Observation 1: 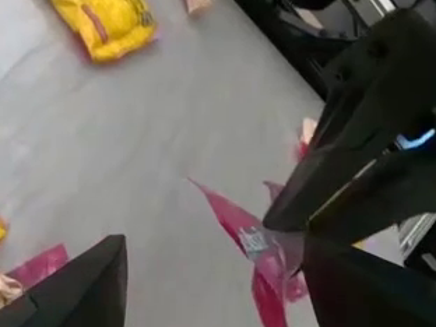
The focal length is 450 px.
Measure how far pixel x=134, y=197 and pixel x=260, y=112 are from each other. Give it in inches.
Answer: 7.3
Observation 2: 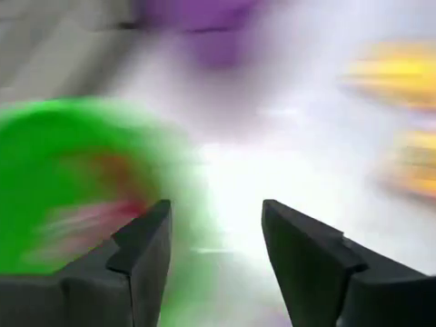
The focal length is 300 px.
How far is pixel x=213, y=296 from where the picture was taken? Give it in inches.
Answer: 10.0
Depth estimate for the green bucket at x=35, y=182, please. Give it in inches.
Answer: 8.4
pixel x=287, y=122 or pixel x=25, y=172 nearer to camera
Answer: pixel x=25, y=172
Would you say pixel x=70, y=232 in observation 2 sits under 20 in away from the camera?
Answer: yes
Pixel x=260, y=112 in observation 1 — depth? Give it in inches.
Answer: 15.6
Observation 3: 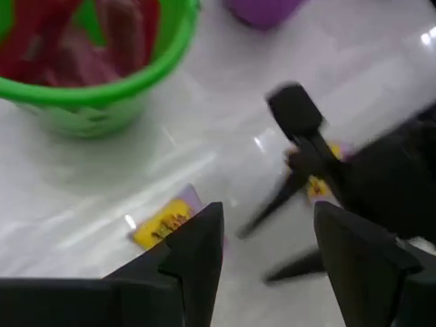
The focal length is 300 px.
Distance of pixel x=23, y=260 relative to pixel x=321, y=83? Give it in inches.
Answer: 15.6
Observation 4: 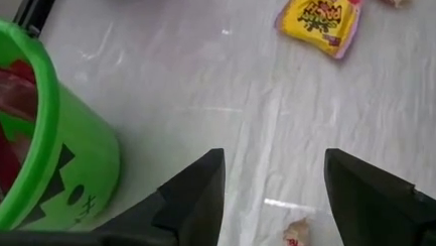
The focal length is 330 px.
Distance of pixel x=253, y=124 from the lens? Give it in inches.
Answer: 11.6
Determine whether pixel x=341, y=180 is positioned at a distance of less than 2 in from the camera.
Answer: no
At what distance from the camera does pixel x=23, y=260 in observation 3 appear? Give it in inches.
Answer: 10.0
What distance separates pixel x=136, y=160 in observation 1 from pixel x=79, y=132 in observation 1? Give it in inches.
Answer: 1.5
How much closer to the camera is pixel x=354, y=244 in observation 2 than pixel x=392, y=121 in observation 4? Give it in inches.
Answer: 7.5
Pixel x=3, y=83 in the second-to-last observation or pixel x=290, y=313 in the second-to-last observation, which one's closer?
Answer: pixel x=3, y=83 in the second-to-last observation
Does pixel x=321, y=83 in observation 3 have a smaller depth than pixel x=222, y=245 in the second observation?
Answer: no
